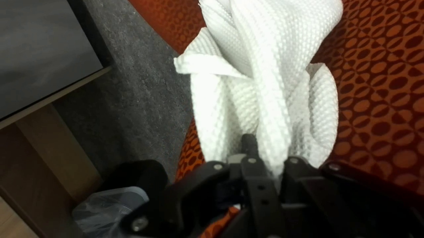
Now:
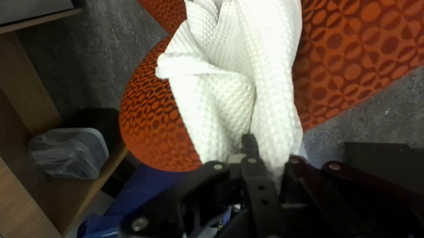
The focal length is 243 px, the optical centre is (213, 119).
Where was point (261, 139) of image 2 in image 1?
moved
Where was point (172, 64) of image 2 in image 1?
moved
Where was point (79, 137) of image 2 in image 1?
[122, 200]
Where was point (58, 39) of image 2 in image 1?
[91, 99]
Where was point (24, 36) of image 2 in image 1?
[58, 102]
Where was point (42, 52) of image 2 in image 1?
[77, 115]
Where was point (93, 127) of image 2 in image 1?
[135, 185]
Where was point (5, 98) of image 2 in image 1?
[46, 168]
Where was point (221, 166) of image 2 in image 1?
on the gripper
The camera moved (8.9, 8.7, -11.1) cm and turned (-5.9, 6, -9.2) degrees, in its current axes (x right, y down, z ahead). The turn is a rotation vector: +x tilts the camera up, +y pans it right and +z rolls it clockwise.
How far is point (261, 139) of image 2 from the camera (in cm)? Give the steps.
Same point in image 1: it moved, so can't triangulate
Estimated depth ≈ 15.3 cm
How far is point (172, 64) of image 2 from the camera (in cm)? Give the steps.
Same point in image 1: it moved, so can't triangulate
Estimated depth ≈ 17.7 cm
